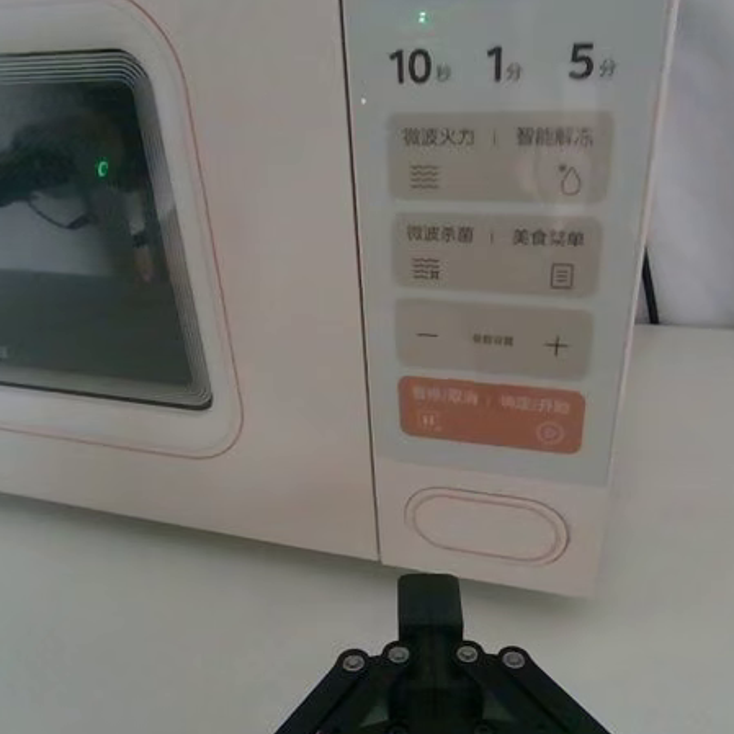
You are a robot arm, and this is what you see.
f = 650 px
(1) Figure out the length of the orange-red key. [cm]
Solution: About 5.8 centimeters.
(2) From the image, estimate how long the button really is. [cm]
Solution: About 5.7 centimeters.
